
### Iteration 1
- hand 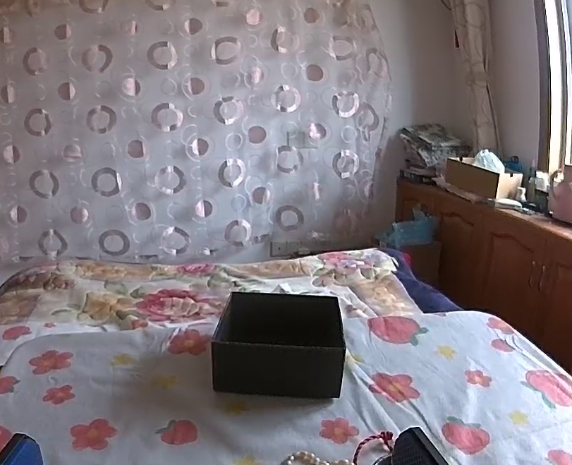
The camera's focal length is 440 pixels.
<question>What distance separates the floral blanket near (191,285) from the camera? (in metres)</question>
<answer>Maybe 1.40 metres.</answer>
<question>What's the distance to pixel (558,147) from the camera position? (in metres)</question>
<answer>1.85 metres from the camera.</answer>

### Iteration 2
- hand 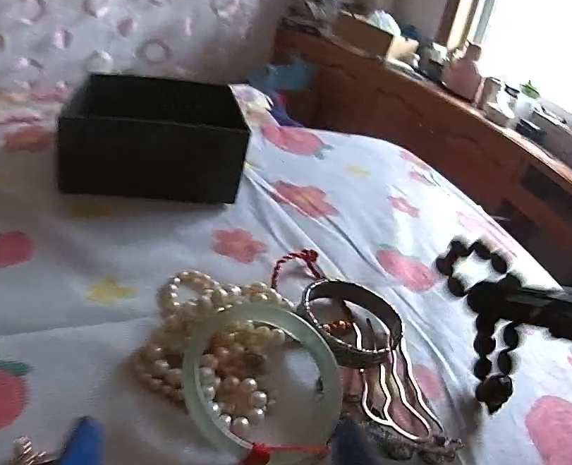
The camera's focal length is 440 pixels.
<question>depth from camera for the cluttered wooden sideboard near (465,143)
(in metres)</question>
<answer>Roughly 1.43 metres from the viewpoint.</answer>
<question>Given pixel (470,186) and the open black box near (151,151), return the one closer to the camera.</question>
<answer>The open black box near (151,151) is the nearer one.</answer>
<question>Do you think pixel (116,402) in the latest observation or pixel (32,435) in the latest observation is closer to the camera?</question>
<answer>The closer one is pixel (32,435) in the latest observation.</answer>
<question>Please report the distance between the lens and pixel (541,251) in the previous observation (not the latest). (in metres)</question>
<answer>About 1.47 metres from the camera.</answer>
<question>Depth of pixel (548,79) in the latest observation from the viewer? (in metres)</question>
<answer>It's roughly 1.61 metres from the lens.</answer>
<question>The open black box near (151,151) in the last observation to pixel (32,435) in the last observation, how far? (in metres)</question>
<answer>They're about 0.19 metres apart.</answer>
